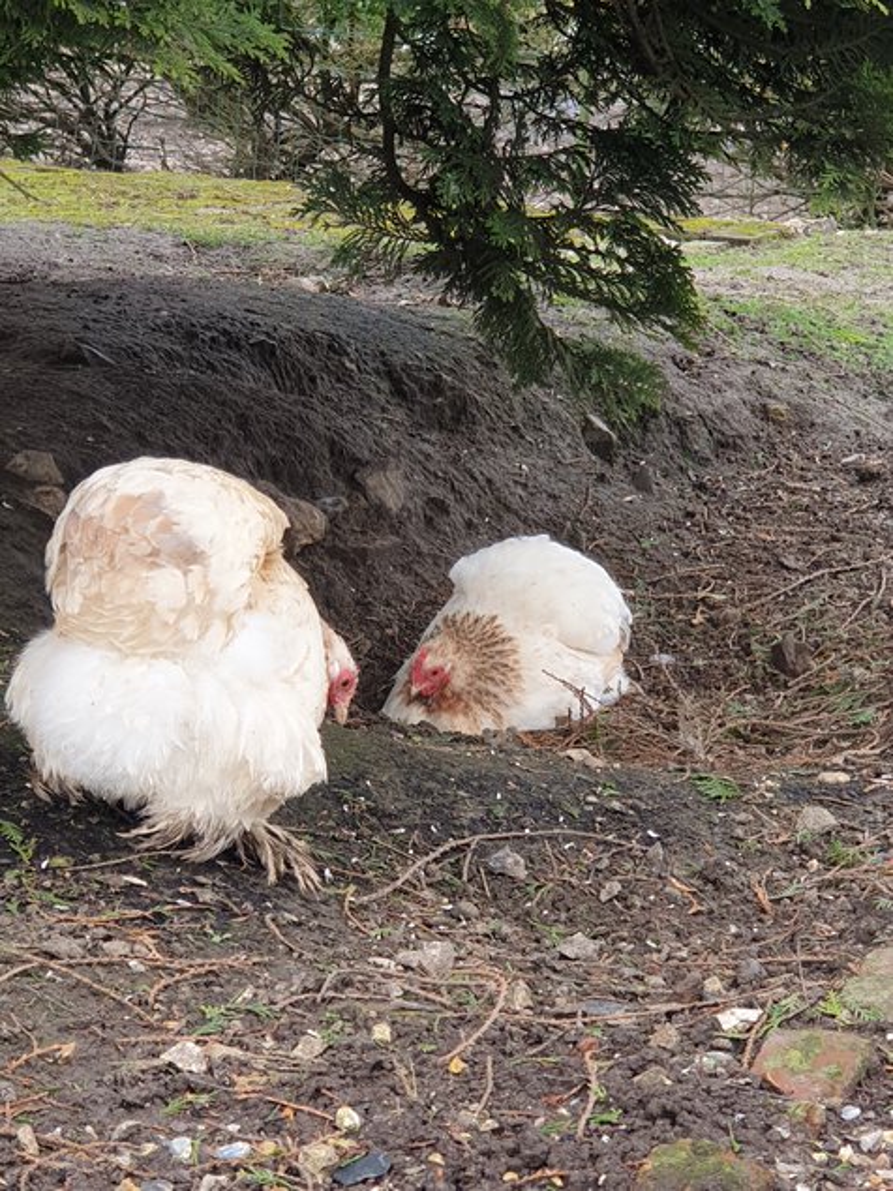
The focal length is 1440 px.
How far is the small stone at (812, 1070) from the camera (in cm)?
246.9
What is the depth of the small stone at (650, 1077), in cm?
245.5
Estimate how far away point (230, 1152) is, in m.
2.275
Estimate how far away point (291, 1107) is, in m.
2.396
